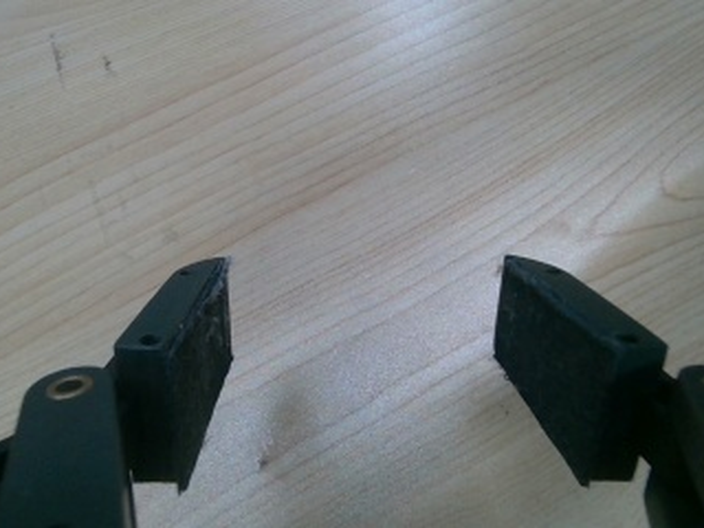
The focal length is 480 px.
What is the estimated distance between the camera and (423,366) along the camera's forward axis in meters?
0.136

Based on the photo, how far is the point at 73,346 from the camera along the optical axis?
14.4 centimetres

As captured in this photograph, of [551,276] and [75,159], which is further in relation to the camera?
[75,159]

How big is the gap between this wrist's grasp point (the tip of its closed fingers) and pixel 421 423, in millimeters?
42

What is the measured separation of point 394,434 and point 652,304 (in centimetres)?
8.1

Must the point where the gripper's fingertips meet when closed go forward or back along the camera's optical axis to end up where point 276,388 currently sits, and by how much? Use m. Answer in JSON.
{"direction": "forward", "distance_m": 0.021}

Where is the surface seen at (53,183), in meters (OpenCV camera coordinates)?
(-0.115, -0.031, 0.175)

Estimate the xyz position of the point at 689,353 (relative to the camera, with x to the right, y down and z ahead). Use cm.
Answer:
(9.0, 2.4, 13.4)

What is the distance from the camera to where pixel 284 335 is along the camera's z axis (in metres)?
0.142

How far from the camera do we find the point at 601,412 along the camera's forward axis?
2.86 inches

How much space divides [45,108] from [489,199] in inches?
7.27

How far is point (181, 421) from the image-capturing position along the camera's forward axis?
71 mm

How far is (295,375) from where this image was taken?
0.137 m

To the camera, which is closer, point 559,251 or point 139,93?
point 559,251

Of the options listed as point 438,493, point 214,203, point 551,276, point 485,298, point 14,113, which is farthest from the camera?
point 14,113

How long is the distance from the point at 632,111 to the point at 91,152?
20.0 cm

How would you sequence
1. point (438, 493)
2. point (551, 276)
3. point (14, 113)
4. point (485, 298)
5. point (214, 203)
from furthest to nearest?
point (14, 113) > point (214, 203) > point (485, 298) > point (438, 493) > point (551, 276)

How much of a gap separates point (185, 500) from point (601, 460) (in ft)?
0.328

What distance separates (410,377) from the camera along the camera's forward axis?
0.135 m

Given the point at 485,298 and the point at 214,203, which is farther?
the point at 214,203

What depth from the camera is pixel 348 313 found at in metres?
0.144

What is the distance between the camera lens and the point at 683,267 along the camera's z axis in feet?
0.476

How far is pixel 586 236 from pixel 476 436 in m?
0.071

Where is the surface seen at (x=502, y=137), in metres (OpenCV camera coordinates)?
(0.052, -0.044, 0.171)

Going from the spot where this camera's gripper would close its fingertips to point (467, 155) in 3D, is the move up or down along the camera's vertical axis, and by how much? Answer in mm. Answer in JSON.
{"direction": "up", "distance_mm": 45}

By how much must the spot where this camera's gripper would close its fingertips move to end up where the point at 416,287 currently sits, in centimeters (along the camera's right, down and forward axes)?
(1.9, 0.0, 3.3)

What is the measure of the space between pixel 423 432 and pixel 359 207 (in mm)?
73
